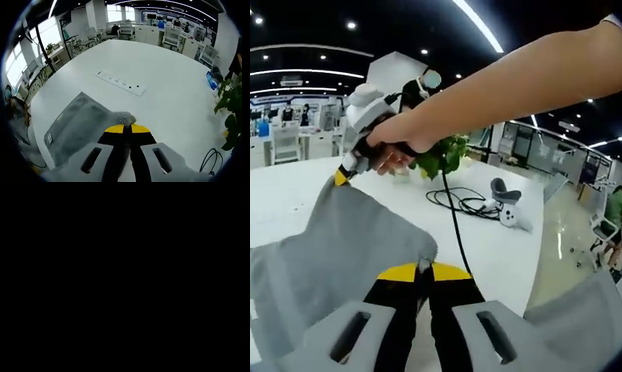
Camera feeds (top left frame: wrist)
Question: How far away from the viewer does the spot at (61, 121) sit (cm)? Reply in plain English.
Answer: Around 24.3 cm.

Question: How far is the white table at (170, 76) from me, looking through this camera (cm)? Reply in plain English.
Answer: About 37.4 cm.

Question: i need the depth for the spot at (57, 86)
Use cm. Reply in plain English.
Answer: About 39.3 cm.

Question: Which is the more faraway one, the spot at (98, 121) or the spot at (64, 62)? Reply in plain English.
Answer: The spot at (64, 62).

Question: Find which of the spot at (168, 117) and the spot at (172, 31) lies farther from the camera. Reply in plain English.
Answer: The spot at (172, 31) lies farther out.

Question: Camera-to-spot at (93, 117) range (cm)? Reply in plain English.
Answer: The spot at (93, 117) sits about 25.8 cm away.

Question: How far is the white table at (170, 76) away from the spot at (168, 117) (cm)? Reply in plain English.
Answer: Roughly 23.1 cm in a straight line.

